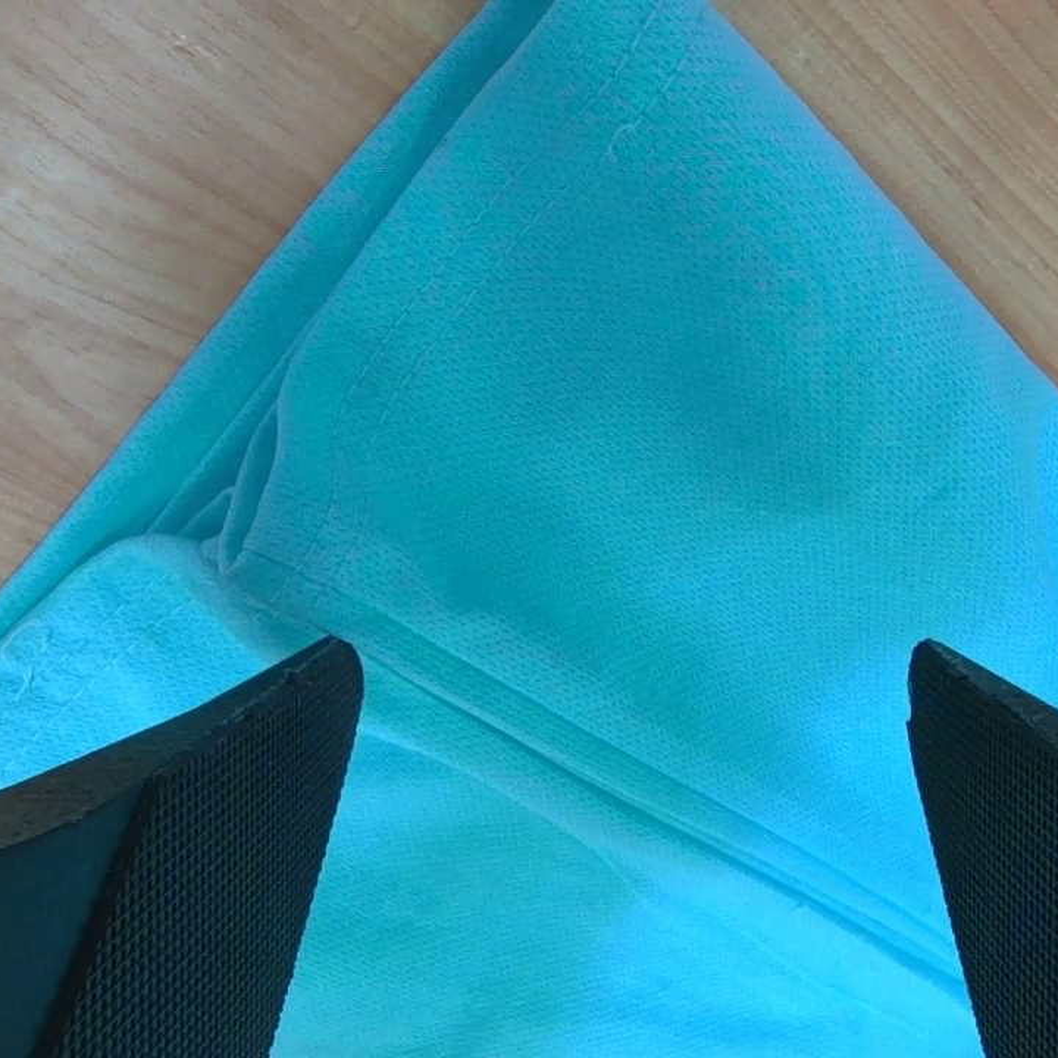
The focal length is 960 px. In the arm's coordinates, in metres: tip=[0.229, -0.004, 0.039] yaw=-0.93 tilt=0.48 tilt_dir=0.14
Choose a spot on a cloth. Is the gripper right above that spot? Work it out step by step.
Cloth: pixel (606, 435)
Where the gripper would land: (589, 563)
Gap right in the image ≈ 0.004 m
Gap up in the image ≈ 0.025 m
Image right, in the arm's axes = (cos(yaw), sin(yaw)) = (cos(-0.93), sin(-0.93)) = (0.598, -0.802)
Image up, in the arm's axes = (-sin(yaw), cos(yaw)) = (0.802, 0.598)
Move = gap right × image right + gap up × image up = 0.004 × (0.598, -0.802) + 0.025 × (0.802, 0.598) = (0.022, 0.012) m
New position = tip + move = (0.229, -0.004) + (0.022, 0.012) = (0.251, 0.008) m
Distance to move = √(0.022² + 0.012²) = 0.025 m
Lined up (within 0.02 m)? 0.025 ≥ 0.02, so no
